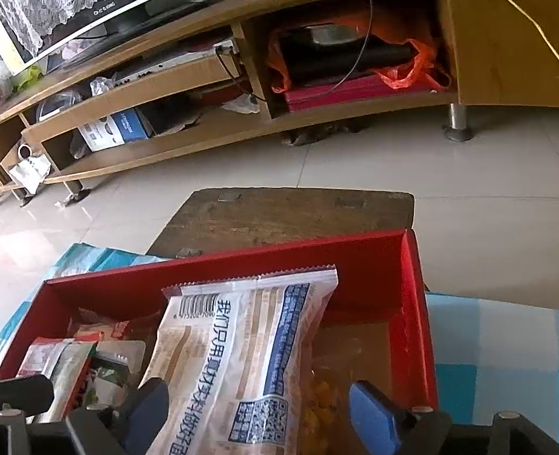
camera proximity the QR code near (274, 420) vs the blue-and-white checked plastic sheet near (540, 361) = the QR code
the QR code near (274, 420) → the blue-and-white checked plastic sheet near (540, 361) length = 173 millimetres
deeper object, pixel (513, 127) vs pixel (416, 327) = pixel (513, 127)
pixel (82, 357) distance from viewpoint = 217 millimetres
